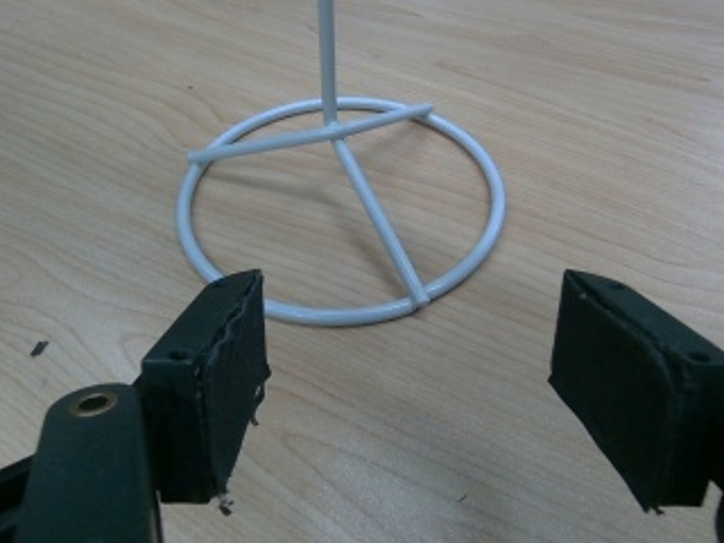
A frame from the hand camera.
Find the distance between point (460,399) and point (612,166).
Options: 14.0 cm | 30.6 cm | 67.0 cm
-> 14.0 cm
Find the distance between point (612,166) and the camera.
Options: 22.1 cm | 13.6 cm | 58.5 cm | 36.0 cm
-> 22.1 cm
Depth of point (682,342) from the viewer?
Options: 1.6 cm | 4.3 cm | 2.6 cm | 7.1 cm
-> 7.1 cm
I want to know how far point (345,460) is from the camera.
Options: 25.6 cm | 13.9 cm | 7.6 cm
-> 13.9 cm
